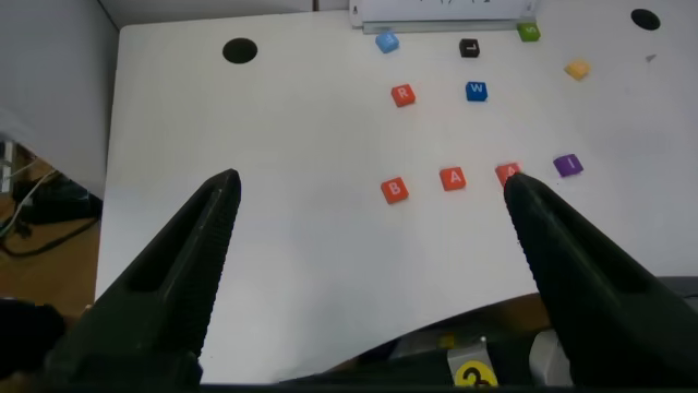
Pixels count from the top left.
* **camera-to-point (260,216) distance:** 0.489 meters.
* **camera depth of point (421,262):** 0.478 meters.
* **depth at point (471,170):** 0.541 meters.
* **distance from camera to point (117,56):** 0.635 meters.
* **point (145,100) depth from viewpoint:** 0.554 meters.
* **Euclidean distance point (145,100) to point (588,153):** 0.718 meters.
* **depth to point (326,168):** 0.525 meters.
